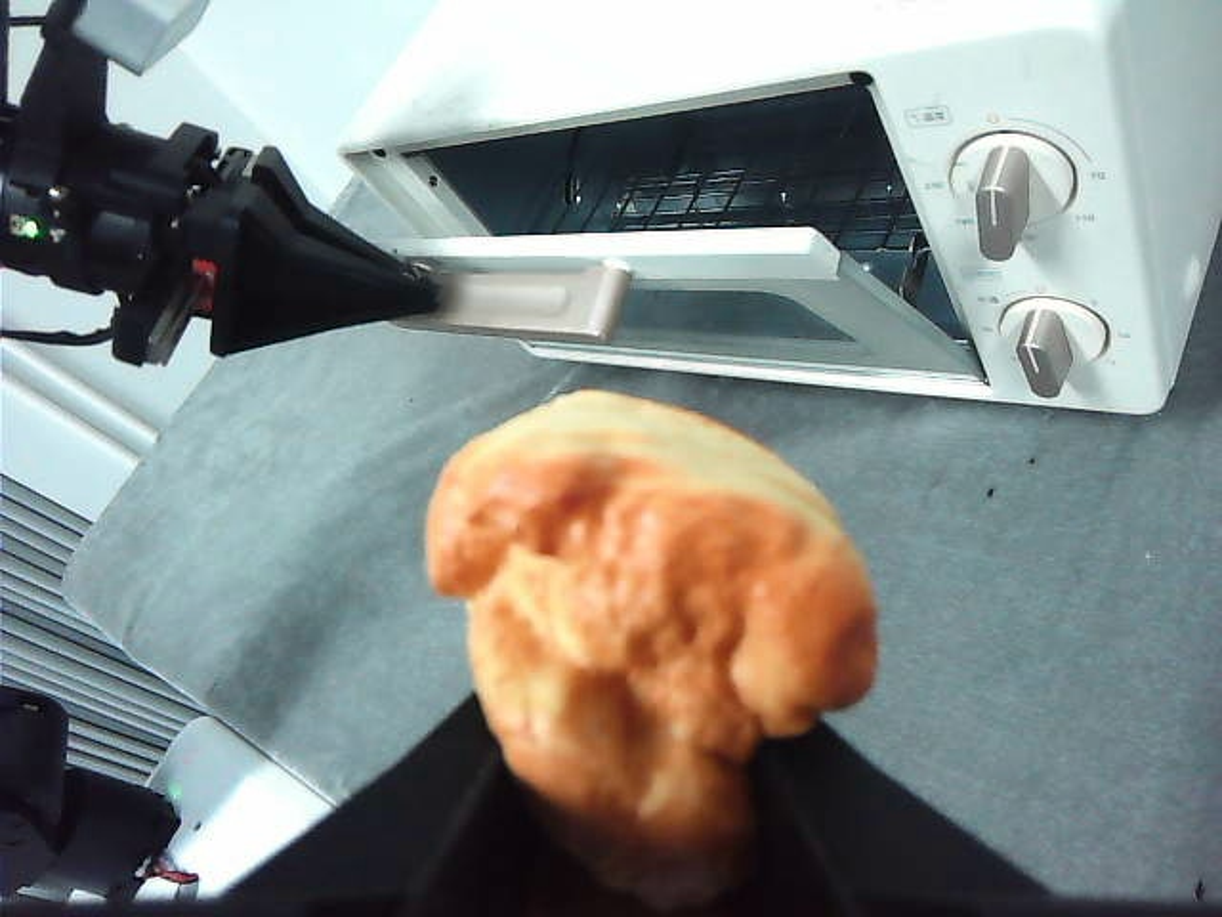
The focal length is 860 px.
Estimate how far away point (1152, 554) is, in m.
0.331
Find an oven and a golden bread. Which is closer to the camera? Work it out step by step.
Oven: pixel (764, 58), depth ≈ 27.5 cm
Golden bread: pixel (650, 612), depth ≈ 7.9 cm
Comparison: 7.9 < 27.5
Closer to the camera: golden bread
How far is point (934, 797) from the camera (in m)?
0.325
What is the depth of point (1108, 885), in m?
0.284
